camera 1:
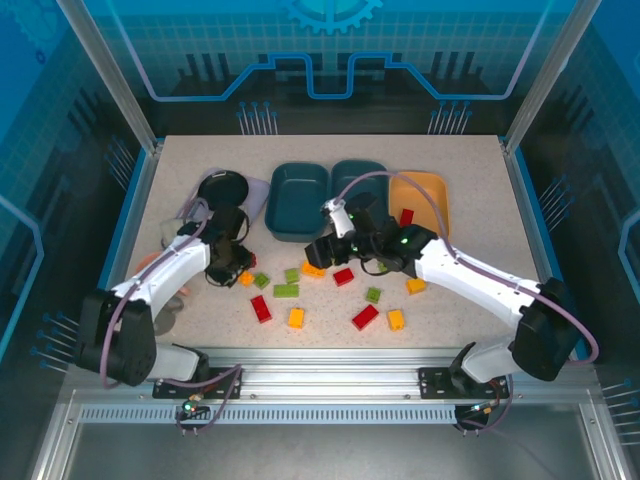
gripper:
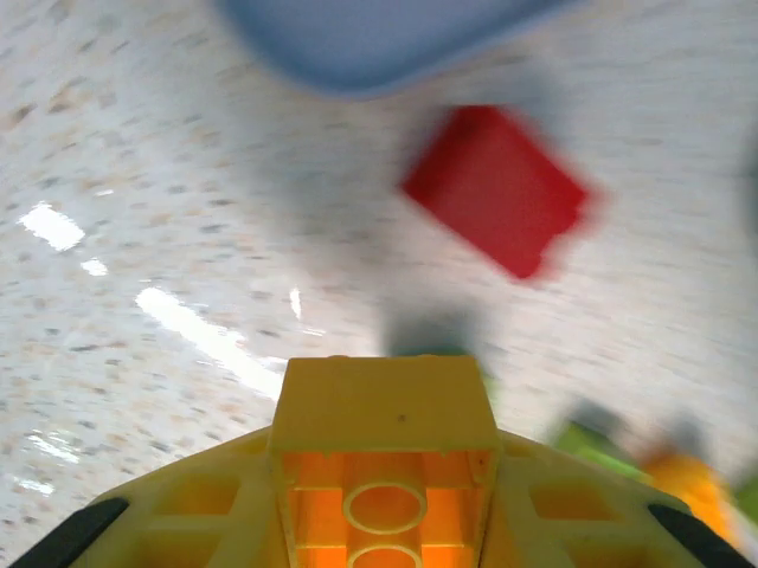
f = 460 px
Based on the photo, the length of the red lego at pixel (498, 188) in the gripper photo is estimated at 1.8 inches.
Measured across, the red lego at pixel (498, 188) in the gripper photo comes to 1.1 inches.
